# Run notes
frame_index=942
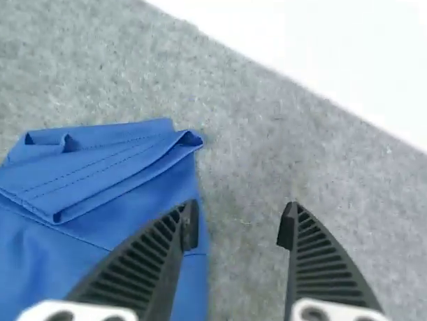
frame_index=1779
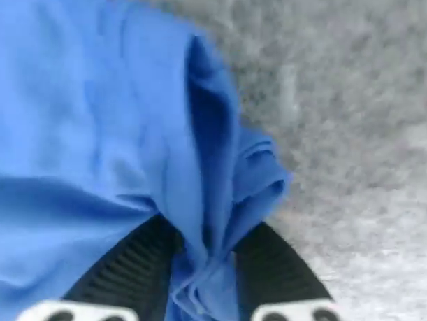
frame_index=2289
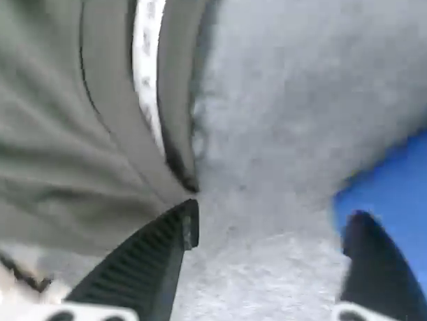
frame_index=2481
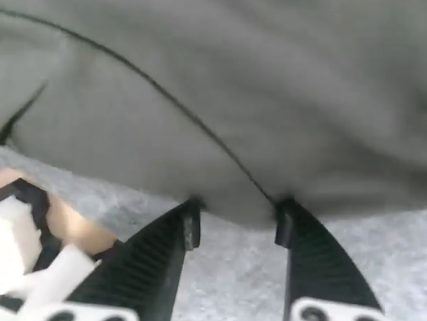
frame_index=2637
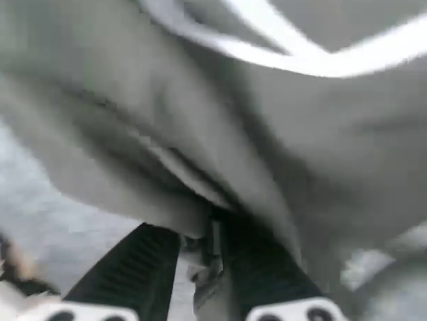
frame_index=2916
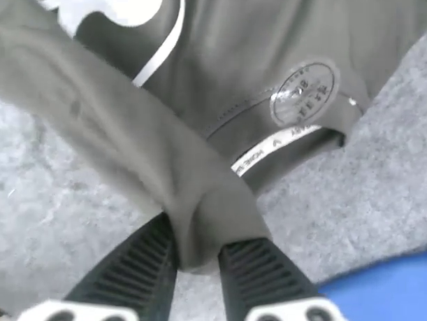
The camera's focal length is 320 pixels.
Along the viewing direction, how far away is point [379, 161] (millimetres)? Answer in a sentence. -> Its depth is about 197 mm.
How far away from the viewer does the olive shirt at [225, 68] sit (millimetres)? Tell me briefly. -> Close to 154 mm.
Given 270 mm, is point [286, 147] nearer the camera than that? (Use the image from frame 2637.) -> Yes
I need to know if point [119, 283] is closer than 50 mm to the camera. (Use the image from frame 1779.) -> No
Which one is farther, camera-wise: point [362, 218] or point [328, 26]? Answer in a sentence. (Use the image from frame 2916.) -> Point [362, 218] is the more distant one.
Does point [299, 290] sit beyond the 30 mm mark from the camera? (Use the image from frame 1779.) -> Yes
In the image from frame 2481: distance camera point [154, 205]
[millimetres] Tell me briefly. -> Somewhere near 138 mm.
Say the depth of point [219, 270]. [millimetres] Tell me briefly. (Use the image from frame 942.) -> Depth: 215 mm.
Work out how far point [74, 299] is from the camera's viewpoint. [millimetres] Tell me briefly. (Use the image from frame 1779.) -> About 80 mm from the camera.
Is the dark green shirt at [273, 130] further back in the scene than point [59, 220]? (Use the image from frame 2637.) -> No
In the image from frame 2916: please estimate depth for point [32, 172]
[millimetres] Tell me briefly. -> 183 mm, roughly.
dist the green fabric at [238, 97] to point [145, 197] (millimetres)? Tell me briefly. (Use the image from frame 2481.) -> Somewhere around 60 mm.
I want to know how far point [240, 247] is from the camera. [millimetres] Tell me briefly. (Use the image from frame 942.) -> About 223 mm from the camera.
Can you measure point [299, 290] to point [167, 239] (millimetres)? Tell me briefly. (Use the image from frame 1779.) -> approx 47 mm
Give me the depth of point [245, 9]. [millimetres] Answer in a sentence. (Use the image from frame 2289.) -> Point [245, 9] sits about 121 mm away.
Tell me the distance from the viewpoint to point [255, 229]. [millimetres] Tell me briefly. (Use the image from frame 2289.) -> Depth: 183 mm.
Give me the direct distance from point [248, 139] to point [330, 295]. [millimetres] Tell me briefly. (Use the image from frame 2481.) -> About 59 mm apart.
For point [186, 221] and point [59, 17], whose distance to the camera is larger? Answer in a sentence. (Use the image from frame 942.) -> It would be point [59, 17].
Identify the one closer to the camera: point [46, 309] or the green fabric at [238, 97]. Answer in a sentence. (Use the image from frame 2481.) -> Point [46, 309] sits closer.
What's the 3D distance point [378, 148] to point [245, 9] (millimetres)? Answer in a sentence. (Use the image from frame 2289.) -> It's about 84 mm.
